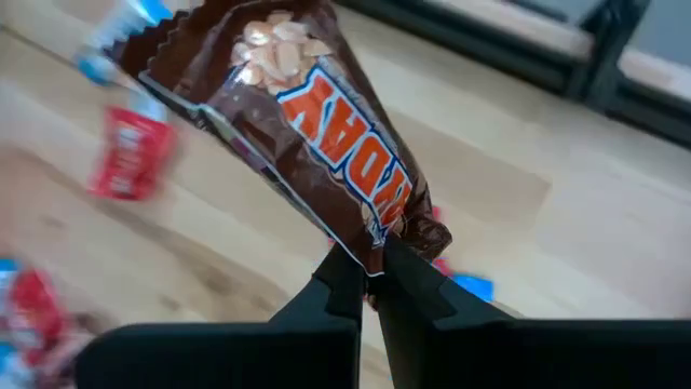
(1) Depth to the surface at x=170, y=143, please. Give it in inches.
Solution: That's 11.3 in.
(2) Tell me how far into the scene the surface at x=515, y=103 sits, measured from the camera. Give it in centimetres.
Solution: Its depth is about 23.6 cm.
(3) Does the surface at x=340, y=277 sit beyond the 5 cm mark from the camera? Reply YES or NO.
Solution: YES
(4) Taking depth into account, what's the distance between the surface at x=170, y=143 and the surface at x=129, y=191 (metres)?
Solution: 0.052 m or so.
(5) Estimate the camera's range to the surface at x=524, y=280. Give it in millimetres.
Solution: That's 235 mm.
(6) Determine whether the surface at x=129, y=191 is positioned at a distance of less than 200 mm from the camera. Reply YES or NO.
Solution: NO
